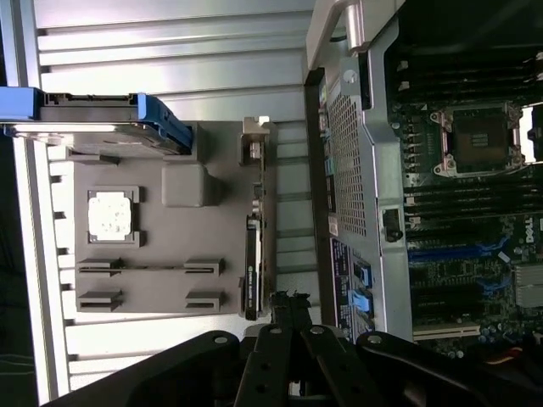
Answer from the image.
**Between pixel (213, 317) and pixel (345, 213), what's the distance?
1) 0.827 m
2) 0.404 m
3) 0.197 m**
3)

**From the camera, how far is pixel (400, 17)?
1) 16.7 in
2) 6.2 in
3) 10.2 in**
3)

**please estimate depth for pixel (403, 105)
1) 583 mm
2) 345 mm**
2)

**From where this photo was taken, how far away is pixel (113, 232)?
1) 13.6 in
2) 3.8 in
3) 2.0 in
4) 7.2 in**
1)

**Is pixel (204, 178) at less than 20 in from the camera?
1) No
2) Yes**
2)

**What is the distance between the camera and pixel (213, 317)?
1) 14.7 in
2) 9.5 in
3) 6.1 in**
1)

